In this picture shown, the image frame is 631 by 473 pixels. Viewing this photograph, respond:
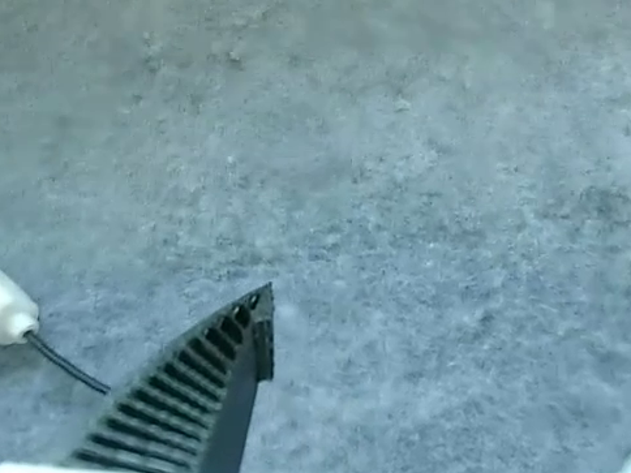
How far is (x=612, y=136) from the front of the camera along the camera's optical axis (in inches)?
8.98

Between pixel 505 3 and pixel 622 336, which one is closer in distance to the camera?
pixel 622 336

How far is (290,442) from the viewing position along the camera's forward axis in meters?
0.21

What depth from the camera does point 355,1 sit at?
10.48 inches

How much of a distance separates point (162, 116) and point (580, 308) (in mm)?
186

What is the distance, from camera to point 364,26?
0.856 feet

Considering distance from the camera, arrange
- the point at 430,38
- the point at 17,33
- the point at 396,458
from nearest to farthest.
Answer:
the point at 396,458 → the point at 430,38 → the point at 17,33

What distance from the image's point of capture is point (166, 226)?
241mm

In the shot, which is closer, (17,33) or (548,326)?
(548,326)

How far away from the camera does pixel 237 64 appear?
26.3 centimetres

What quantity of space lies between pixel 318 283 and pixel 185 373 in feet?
0.42

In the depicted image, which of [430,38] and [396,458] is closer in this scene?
[396,458]

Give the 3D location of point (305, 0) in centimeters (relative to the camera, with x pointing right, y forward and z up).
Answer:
(-0.5, 27.0, 10.9)

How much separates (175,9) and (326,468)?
214 millimetres

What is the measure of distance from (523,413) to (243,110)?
0.16m

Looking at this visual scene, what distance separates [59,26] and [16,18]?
0.99 inches

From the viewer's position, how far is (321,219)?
233 mm

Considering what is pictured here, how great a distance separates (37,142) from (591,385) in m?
0.24

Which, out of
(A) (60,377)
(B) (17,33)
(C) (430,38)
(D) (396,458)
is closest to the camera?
(D) (396,458)

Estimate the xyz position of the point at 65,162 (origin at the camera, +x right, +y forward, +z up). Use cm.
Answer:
(-11.0, 25.8, 3.3)

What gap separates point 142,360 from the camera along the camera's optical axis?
22.3cm

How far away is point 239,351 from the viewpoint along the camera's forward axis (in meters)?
0.11

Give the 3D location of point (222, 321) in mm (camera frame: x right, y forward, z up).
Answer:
(-18, 114, -16)
